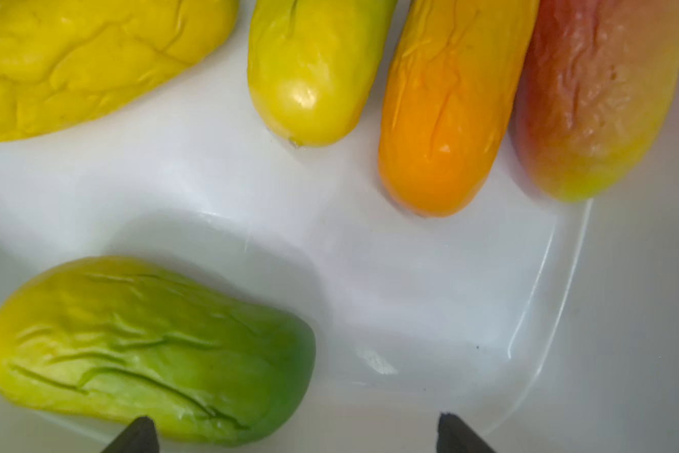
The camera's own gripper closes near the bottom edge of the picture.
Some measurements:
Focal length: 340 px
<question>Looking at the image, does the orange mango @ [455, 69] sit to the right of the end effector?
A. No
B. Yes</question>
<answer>B. Yes</answer>
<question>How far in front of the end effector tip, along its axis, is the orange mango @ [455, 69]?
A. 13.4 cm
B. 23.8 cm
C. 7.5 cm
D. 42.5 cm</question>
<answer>C. 7.5 cm</answer>
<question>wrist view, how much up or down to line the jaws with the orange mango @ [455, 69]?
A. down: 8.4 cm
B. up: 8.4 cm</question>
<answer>B. up: 8.4 cm</answer>
